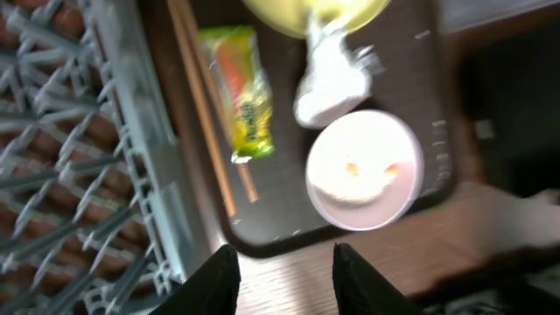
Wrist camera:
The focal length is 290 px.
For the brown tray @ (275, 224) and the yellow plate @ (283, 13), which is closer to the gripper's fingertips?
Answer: brown tray
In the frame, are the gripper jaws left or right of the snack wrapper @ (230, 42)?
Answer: right
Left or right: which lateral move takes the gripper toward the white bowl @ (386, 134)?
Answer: right
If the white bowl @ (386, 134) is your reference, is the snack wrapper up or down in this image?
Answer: up
